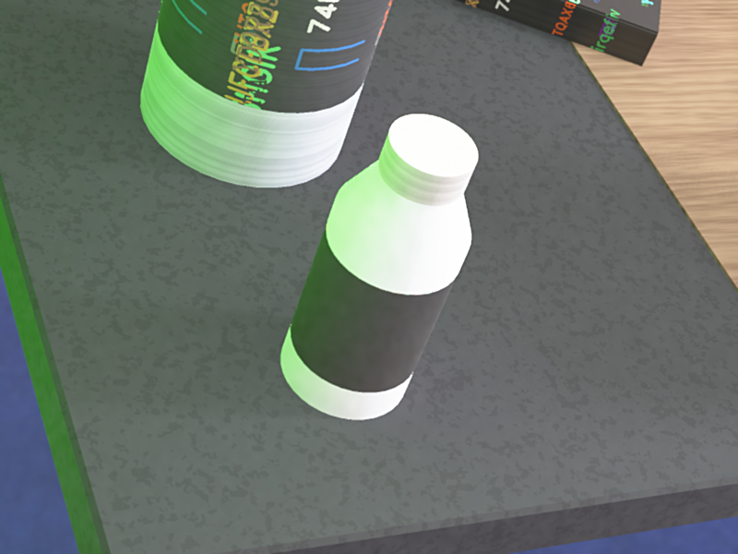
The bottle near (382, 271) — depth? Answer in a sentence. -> The distance from the camera to the bottle near (382, 271) is 50.9 centimeters.
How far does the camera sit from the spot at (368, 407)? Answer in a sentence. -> The camera sees the spot at (368, 407) at a depth of 55.6 centimeters.
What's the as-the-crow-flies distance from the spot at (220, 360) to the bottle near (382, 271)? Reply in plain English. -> Straight-line distance, the spot at (220, 360) to the bottle near (382, 271): 8.5 centimeters.
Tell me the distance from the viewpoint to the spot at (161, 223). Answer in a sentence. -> By my estimate, the spot at (161, 223) is 60.3 centimeters from the camera.
